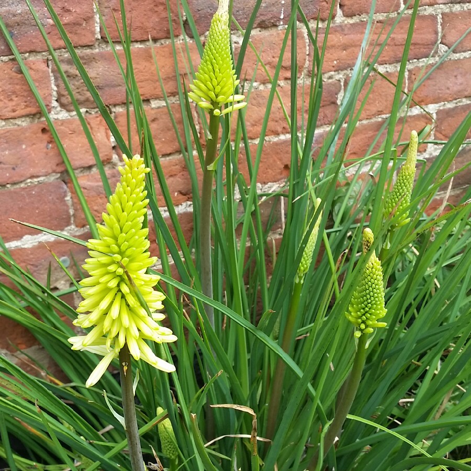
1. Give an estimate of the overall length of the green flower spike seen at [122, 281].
~19.4 cm.
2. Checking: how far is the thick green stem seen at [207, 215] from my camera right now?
~80.7 cm.
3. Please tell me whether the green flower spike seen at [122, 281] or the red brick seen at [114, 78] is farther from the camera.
The red brick.
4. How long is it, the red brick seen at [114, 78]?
~22.0 cm.
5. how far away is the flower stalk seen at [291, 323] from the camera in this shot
~86.2 cm.
